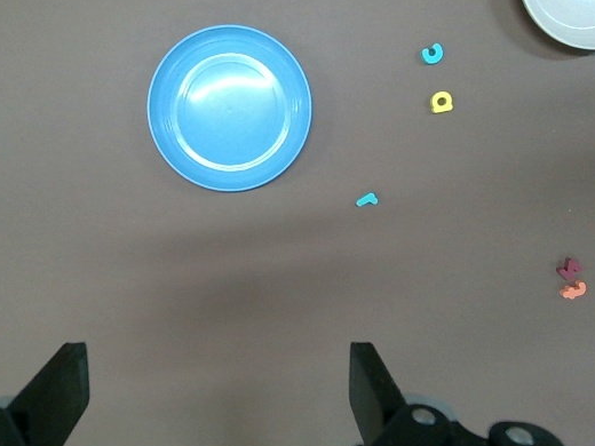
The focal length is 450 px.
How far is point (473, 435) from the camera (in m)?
0.107
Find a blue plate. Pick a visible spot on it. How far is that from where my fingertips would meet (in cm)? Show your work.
Where the fingertips would meet: pixel (220, 352), depth ≈ 16.4 cm
Blue plate: pixel (228, 94), depth ≈ 54.5 cm
Forward = object depth − fingertip depth = 54.5 − 16.4 = 38.1 cm
Right of the fingertips ≈ -1.4 cm
Down from the fingertips ≈ -17.3 cm
Distance = √(forward² + right² + down²) = √(38.1² + (-1.4)² + (-17.3)²) = 41.9 cm
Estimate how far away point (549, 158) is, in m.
0.563
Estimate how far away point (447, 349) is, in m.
0.594
